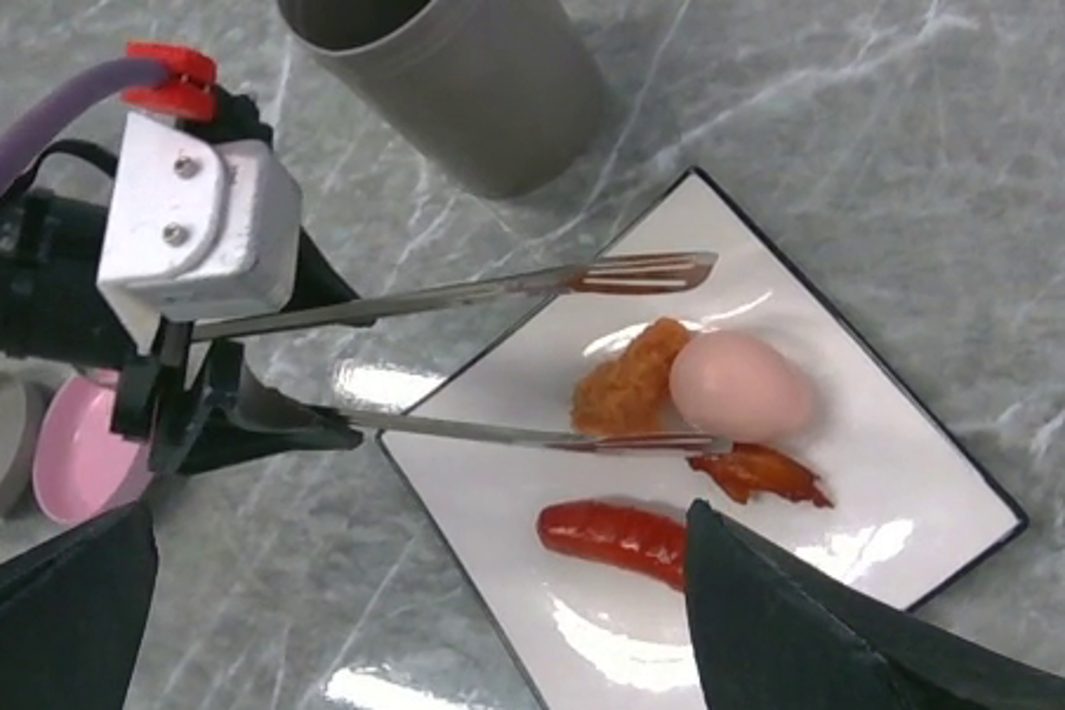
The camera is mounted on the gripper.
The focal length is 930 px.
(1) Determine the physical width of the pale pink egg.
A) 8.5 centimeters B) 1.1 centimeters C) 2.2 centimeters D) 4.3 centimeters
Solution: D
(2) Distance from the white square plate located at x=599, y=638 to the red sausage located at x=613, y=534?
A) 0.9 centimeters B) 5.1 centimeters C) 1.7 centimeters D) 2.9 centimeters
Solution: B
(3) I'm curious how long the pale pink egg is.
A) 4.0 centimeters B) 2.5 centimeters C) 6.2 centimeters D) 9.8 centimeters
Solution: C
(4) What's the camera depth reading for the red sausage?
A) 42.0 centimeters B) 15.7 centimeters C) 68.5 centimeters D) 25.7 centimeters
Solution: A
